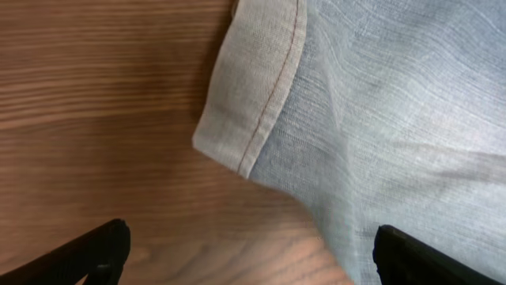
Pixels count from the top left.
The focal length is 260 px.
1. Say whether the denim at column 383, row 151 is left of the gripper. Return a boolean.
False
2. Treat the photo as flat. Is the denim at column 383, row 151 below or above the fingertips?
Above
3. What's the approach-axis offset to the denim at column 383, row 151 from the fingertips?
8.2cm
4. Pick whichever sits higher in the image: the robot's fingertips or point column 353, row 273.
The robot's fingertips
